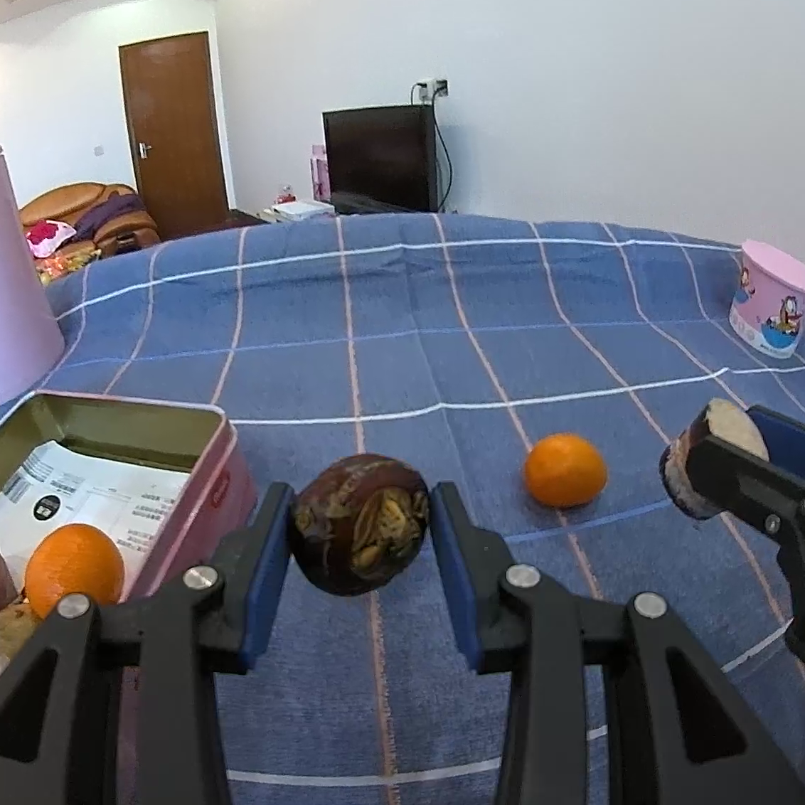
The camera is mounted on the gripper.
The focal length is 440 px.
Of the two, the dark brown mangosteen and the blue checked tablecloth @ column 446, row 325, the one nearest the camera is the dark brown mangosteen.
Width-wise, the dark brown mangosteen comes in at 4 cm.
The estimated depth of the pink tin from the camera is 20 cm.
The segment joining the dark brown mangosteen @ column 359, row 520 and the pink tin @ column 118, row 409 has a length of 16 cm.
